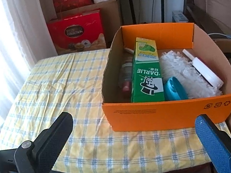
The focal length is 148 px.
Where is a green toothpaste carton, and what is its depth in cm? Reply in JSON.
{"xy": [147, 79], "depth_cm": 28.7}
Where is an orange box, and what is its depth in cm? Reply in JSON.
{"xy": [169, 115], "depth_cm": 23.5}
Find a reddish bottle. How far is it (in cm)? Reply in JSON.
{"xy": [126, 74], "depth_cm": 37.0}
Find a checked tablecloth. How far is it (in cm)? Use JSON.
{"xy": [61, 84], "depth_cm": 40.7}
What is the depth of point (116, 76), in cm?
35.6
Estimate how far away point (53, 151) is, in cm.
6.9
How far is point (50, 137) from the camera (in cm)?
6.9
